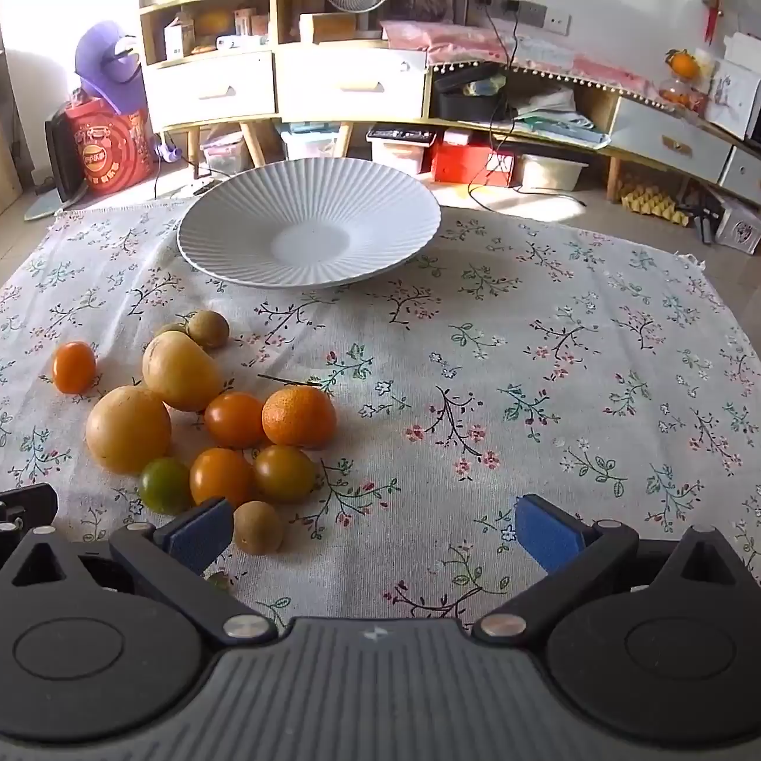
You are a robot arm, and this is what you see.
Locate a tangerine and estimate the distance from the camera (mm). If something is missing from the image, reply "null".
<298, 417>, 212 millimeters
Give a pixel on the white ribbed plate, and its distance along the optical axis in mm. If something is missing from the image, reply "null".
<237, 233>, 332 millimeters
Do you have the floral cloth in sight? Return a boolean.
true
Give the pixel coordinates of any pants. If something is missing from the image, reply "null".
null
